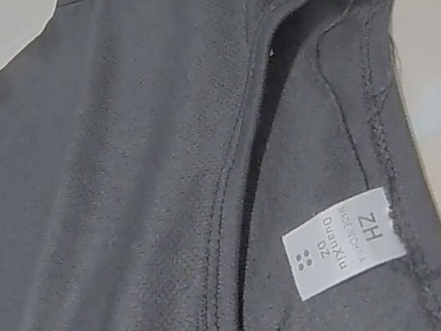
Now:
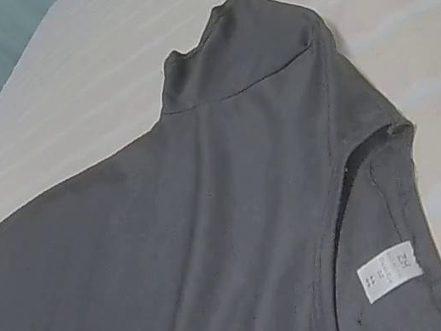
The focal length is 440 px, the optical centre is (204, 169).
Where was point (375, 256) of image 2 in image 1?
[317, 214]
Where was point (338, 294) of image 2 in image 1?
[249, 277]
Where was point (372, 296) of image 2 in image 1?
[306, 289]
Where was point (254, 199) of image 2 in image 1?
[140, 111]
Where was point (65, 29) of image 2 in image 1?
out of view
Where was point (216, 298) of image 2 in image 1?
[76, 265]
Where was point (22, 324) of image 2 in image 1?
out of view
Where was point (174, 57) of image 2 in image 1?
out of view
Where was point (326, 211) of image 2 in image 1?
[238, 127]
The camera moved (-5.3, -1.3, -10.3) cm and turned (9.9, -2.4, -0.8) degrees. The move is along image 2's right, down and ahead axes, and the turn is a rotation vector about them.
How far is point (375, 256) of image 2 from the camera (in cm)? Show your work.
Same point in image 1: (317, 214)
Lens distortion: too large to triangulate
Depth ≈ 21.7 cm
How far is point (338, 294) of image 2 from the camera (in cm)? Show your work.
Same point in image 1: (249, 277)
Lens distortion: too large to triangulate
Depth ≈ 22.0 cm
